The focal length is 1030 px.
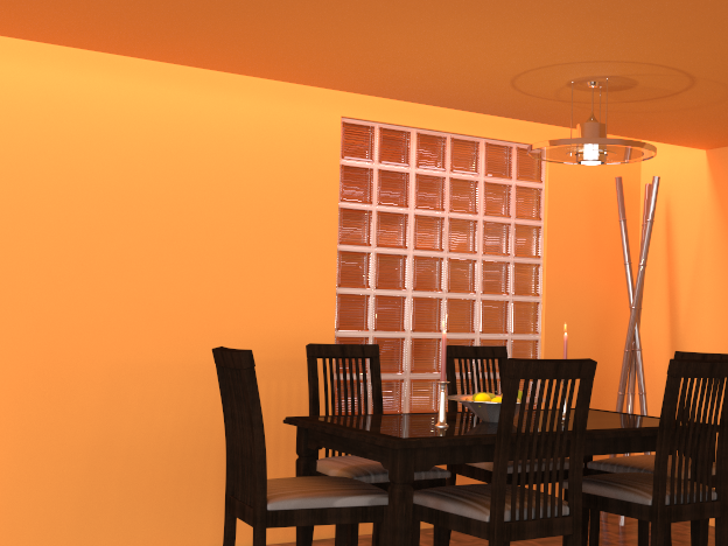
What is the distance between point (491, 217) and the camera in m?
4.63

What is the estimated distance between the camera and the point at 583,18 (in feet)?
9.05

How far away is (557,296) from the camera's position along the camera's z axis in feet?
15.7

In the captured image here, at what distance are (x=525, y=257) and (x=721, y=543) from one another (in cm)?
194

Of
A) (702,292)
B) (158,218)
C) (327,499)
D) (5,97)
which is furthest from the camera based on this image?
(702,292)

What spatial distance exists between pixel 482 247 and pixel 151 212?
1501mm

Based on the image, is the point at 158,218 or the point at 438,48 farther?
the point at 158,218

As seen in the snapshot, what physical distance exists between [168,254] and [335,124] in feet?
2.89

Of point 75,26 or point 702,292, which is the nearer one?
point 75,26

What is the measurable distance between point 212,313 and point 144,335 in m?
0.27

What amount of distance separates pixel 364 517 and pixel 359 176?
181 cm

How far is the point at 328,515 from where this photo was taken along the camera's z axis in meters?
2.82

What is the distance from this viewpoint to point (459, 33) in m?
2.96

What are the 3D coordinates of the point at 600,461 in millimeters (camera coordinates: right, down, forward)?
(845, 674, 3638)

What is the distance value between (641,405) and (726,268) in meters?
0.72

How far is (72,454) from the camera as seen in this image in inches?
146

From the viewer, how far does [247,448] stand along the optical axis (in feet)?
9.33

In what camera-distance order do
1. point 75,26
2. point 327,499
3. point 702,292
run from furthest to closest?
point 702,292 > point 75,26 > point 327,499

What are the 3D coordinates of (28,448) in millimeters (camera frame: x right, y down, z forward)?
(-1150, 605, 3640)

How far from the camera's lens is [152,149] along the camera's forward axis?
3.88 m

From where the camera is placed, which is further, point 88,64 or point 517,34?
point 88,64

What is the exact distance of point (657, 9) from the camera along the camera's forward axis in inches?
105

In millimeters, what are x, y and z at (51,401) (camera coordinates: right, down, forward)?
(-1083, 450, 3683)
